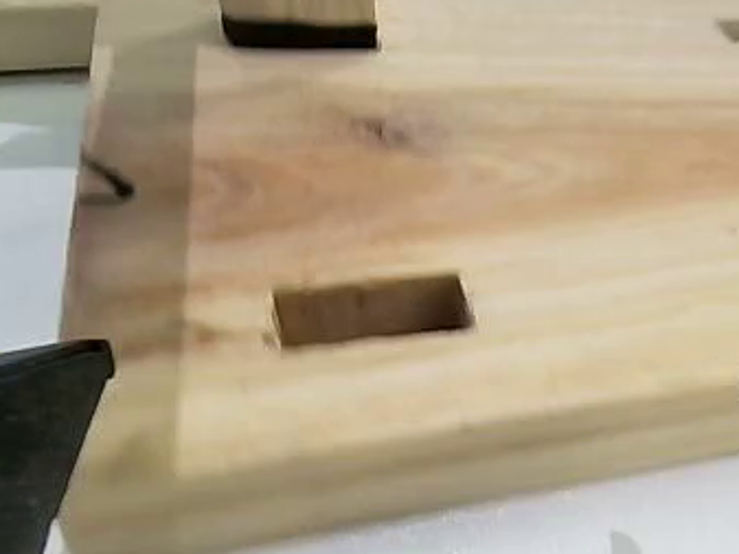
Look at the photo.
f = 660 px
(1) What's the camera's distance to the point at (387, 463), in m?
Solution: Looks like 0.107 metres.
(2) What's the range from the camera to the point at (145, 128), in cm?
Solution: The depth is 15.8 centimetres.
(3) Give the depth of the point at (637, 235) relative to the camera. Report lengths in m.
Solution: Approximately 0.136 metres.
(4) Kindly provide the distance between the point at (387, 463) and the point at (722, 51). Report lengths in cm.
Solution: Best guess: 16.2 centimetres.
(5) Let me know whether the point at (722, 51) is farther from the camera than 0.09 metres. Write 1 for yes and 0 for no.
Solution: 1
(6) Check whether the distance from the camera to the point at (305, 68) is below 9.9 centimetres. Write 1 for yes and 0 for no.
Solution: 0
